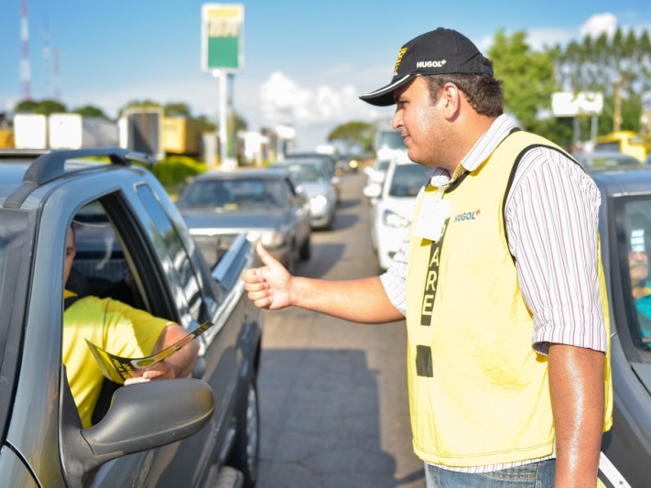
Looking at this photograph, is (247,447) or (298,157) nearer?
(247,447)

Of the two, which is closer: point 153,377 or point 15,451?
point 15,451

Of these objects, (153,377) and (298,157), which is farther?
(298,157)

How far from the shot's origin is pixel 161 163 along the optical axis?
1114 inches

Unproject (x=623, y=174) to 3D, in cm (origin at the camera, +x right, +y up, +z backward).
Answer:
(140, 33, -362)

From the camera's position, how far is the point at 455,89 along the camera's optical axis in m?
1.96

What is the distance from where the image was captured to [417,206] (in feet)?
7.60

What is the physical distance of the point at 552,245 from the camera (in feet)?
5.58

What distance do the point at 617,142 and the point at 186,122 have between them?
2304 centimetres

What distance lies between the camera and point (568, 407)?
167cm

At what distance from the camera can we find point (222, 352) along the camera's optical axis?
128 inches

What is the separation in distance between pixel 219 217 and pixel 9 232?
7.58 metres

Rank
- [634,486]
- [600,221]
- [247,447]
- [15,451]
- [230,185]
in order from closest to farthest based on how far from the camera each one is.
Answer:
[15,451], [634,486], [600,221], [247,447], [230,185]

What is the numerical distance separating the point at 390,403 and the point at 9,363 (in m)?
4.22

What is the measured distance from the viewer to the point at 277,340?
7683 mm

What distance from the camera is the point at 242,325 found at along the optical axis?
154 inches

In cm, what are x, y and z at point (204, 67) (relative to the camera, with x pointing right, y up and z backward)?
(-564, 824, -3539)

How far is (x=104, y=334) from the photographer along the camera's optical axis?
266 cm

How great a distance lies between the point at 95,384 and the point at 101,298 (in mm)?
474

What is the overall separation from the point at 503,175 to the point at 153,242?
62.6 inches

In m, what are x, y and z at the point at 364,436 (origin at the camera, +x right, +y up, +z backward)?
(0.26, -1.27, -5.03)

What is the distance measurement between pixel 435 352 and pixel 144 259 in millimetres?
1448

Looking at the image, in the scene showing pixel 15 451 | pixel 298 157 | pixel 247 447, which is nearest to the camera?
pixel 15 451
